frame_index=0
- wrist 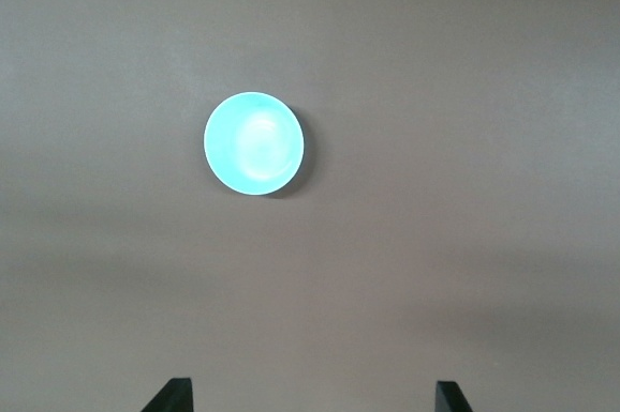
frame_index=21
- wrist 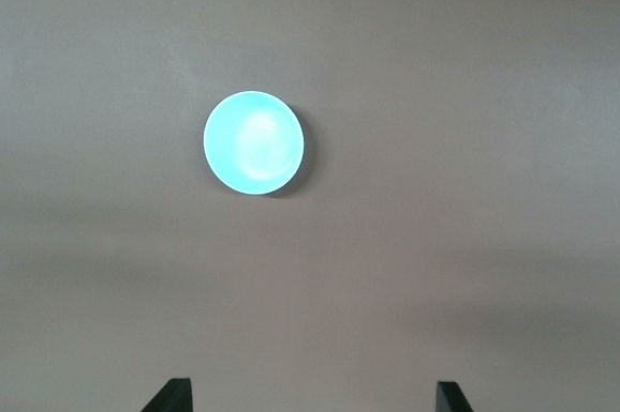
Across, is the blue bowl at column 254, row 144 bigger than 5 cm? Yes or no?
Yes
